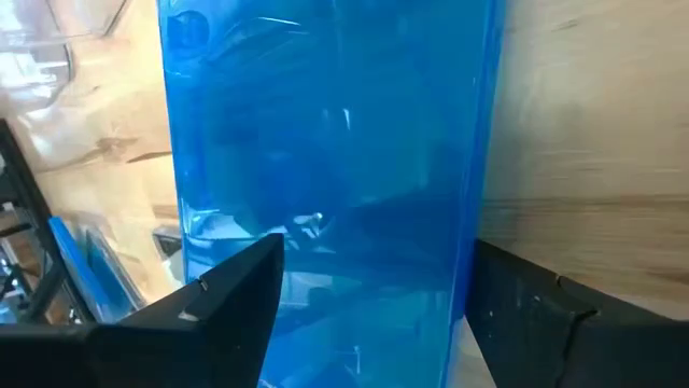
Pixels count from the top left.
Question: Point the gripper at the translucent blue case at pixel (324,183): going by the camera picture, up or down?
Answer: up

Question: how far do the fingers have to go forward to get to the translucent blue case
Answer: 2.5 cm

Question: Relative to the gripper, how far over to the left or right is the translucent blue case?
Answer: 1.7 cm left

